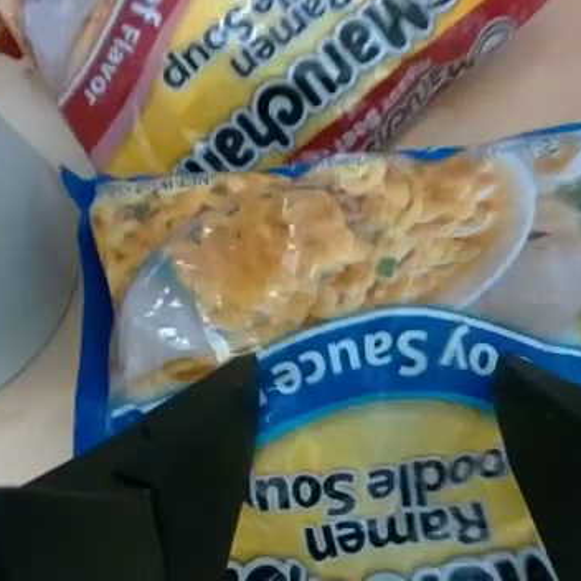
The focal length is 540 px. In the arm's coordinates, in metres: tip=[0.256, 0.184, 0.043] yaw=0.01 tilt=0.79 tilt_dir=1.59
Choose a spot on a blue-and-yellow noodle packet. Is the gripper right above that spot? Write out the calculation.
Blue-and-yellow noodle packet: pixel (390, 383)
Spot straight below the gripper: (375, 383)
Error right in the image ≈ 0.003 m
Error up in the image ≈ 0.000 m
Image right, in the arm's axes = (cos(yaw), sin(yaw)) = (cos(0.01), sin(0.01)) = (1.000, 0.010)
Image up, in the arm's axes = (-sin(yaw), cos(yaw)) = (-0.010, 1.000)
Move = error right × image right + error up × image up = 0.003 × (1.000, 0.010) + 0.000 × (-0.010, 1.000) = (0.003, 0.000) m
New position = tip + move = (0.256, 0.184) + (0.003, 0.000) = (0.259, 0.184) m
Distance to move = √(0.003² + 0.000²) = 0.003 m
Lined up (within 0.02 m)? 0.003 < 0.02, so yes
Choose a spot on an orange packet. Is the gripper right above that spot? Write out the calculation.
Orange packet: pixel (273, 61)
Spot straight below the gripper: (375, 383)
Error right in the image ≈ -0.025 m
Error up in the image ≈ 0.088 m
Image right, in the arm's axes = (cos(yaw), sin(yaw)) = (cos(0.01), sin(0.01)) = (1.000, 0.010)
Image up, in the arm's axes = (-sin(yaw), cos(yaw)) = (-0.010, 1.000)
Move = error right × image right + error up × image up = -0.025 × (1.000, 0.010) + 0.088 × (-0.010, 1.000) = (-0.026, 0.088) m
New position = tip + move = (0.256, 0.184) + (-0.026, 0.088) = (0.230, 0.272) m
Distance to move = √((-0.026)² + 0.088²) = 0.092 m
Lined up (within 0.02 m)? 0.092 ≥ 0.02, so no
